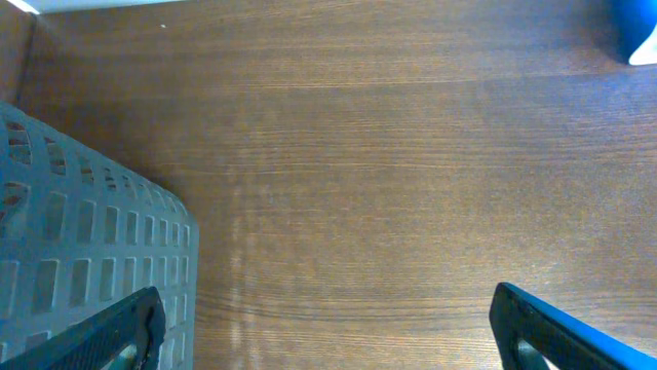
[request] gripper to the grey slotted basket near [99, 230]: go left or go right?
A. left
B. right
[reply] A
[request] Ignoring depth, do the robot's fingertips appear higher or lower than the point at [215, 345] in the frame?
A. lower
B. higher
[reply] B
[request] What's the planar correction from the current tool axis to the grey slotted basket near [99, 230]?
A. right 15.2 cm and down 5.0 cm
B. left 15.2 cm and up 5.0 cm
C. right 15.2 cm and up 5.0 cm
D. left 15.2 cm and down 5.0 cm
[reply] D
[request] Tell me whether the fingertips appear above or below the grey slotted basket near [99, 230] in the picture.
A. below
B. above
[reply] A
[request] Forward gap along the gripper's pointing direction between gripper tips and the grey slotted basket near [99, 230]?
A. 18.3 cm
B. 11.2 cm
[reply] B
